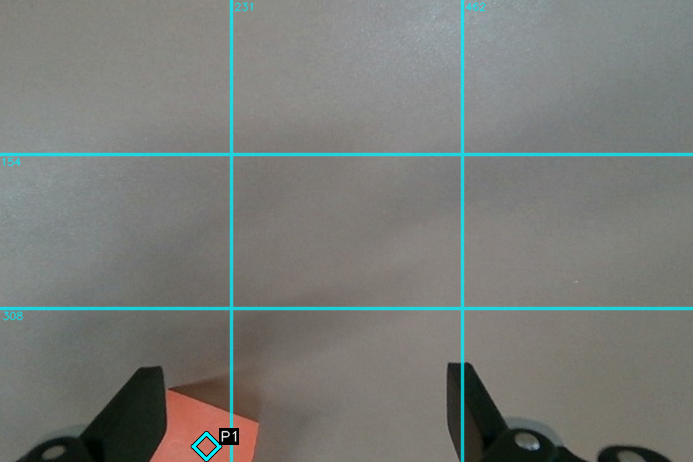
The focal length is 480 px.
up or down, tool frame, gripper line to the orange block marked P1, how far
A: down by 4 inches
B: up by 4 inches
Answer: A: down by 4 inches
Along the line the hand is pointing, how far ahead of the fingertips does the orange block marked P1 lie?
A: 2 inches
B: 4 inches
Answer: B: 4 inches
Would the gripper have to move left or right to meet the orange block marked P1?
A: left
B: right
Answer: A: left
